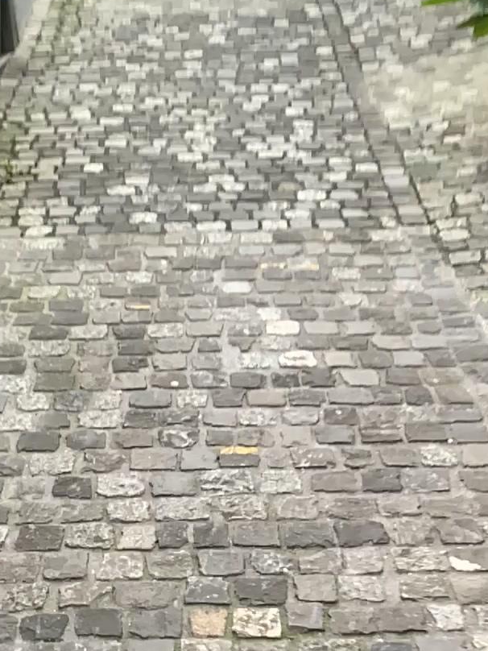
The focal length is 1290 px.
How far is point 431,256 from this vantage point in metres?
3.95

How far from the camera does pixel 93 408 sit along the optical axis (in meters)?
3.07

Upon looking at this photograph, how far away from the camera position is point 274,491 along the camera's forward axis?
2.72 metres

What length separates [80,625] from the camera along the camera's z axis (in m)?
2.31

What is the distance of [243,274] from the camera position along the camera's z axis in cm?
385

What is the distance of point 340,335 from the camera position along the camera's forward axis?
345cm

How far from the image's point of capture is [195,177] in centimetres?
467
